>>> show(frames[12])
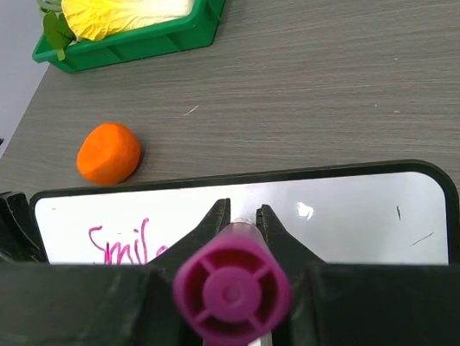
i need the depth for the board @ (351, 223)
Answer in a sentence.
The depth is 17.4 cm.
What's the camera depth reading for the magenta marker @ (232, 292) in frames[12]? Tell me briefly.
Maybe 5.1 cm.
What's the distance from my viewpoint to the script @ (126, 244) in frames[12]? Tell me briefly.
Roughly 24.8 cm.
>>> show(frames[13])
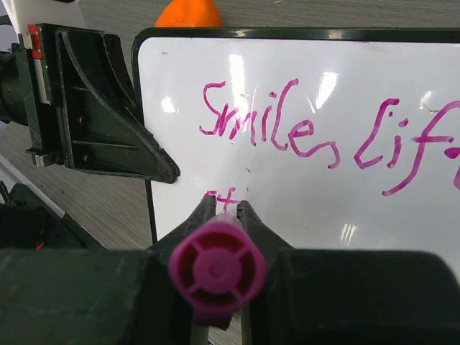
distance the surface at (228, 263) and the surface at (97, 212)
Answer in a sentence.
My estimate is 36.4 cm.
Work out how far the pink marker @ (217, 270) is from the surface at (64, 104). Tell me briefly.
Somewhere around 19.5 cm.
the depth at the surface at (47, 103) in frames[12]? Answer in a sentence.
The surface at (47, 103) in frames[12] sits about 65.0 cm away.
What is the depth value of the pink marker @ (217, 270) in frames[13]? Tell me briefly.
Estimated at 5.1 cm.
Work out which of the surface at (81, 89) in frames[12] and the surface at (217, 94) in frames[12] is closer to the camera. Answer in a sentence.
The surface at (217, 94) in frames[12] is the nearer one.
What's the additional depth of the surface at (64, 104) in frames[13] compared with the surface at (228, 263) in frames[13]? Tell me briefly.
Just about 14.4 cm.
